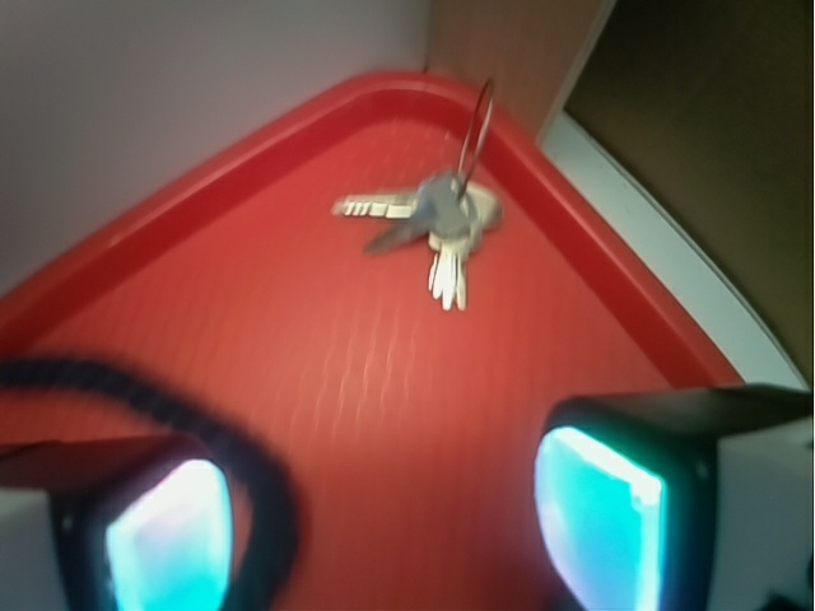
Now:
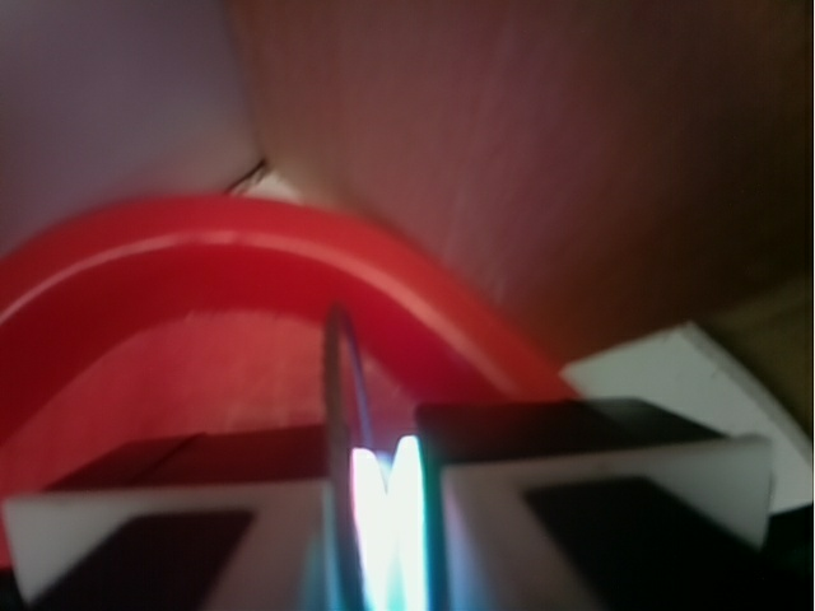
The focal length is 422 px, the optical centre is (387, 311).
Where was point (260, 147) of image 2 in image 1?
[426, 62]
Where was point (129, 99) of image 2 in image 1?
[388, 33]
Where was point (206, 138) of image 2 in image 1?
[405, 53]
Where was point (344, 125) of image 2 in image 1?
[465, 47]
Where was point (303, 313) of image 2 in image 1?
[436, 126]
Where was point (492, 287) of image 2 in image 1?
[509, 107]
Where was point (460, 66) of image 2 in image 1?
[499, 27]
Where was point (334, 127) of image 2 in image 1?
[460, 49]
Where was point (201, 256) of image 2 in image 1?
[403, 95]
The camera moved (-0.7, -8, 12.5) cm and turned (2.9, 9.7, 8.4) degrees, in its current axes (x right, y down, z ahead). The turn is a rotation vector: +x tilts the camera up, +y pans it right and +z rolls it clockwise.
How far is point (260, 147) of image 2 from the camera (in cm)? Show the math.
Match in image 1: (426, 62)
Lens distortion: small
Without the rotation = (426, 62) rotated by (-2.9, -9.7, -8.4) degrees = (320, 91)
Shift in x = 320 − 260 = 60 px
Pixels from centre = 320 − 387 = -67 px
Depth = (focal length × move right − pixels from centre × move ahead) / shift = (422 × (-0.7) − (-67) × 12.5) / 60 = (-295.4 − (-837.5)) / 60 = 542.1 / 60 = 9.0 cm
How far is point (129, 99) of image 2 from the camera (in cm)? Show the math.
Match in image 1: (388, 33)
Lens distortion: too large to triangulate
Depth ≈ 6.6 cm
